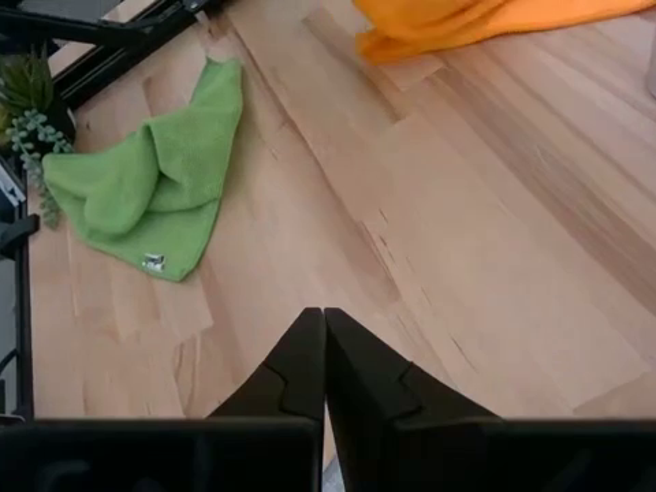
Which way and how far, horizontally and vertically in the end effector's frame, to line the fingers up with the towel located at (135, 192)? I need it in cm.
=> left by 15.3 and down by 4.2
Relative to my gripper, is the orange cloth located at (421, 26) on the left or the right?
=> right
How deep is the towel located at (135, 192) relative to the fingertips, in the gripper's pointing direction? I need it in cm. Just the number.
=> 31.5
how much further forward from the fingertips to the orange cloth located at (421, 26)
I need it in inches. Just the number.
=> 12.7
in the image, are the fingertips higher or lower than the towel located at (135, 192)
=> lower
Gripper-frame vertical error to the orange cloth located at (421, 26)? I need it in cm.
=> up by 10.1
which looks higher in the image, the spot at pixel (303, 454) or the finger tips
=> the finger tips
